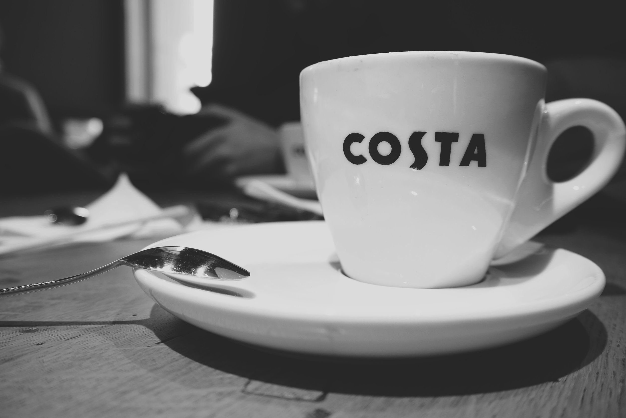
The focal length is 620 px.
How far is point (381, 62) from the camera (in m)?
0.212
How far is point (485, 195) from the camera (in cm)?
22.4
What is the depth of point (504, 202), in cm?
23.1
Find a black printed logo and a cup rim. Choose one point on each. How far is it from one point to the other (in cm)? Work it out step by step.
Black printed logo: at (417, 148), depth: about 21.5 cm
Cup rim: at (430, 56), depth: about 20.6 cm
Offset in the image plane: about 3.0 cm
Depth offset = 21.5 - 20.6 = 0.9 cm
Distance = sqrt(offset in the image plane^2 + depth offset^2) = sqrt(3.0^2 + 0.9^2) = 3.1 cm
